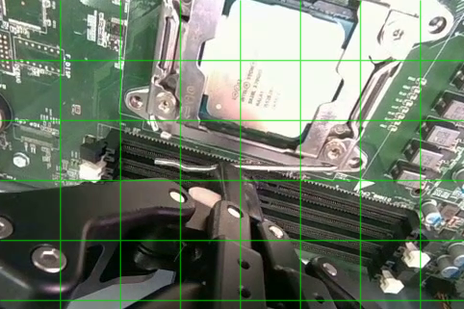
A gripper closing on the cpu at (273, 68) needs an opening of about 49 millimeters.
